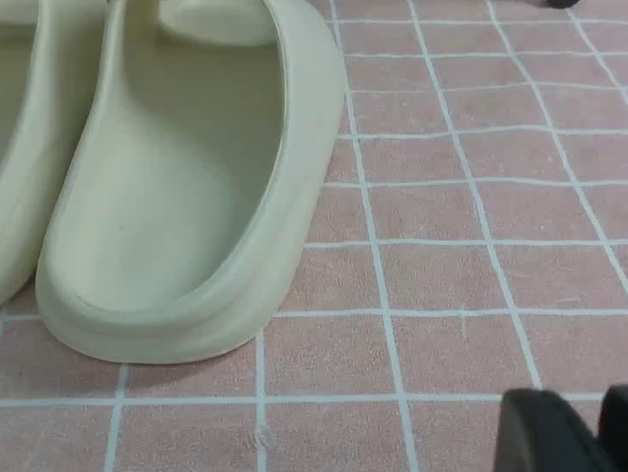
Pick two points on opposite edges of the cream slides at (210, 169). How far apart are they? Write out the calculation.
Real size ~ 10.3 cm
Edges: (82, 133), (317, 199)
Size in the image = sqrt((317 - 82)**2 + (199 - 133)**2) = 244 px
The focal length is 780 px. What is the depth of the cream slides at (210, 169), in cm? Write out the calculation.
Distance from the camera = focal length * real size / size in the image = 780 * 10.3 / 244 = 32.9 cm
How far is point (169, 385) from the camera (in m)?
0.280
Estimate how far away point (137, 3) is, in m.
0.362
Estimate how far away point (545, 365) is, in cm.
28.6
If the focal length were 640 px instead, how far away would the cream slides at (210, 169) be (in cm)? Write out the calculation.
Distance from the camera = focal length * real size / size in the image = 640 * 10.3 / 244 = 27.0 cm
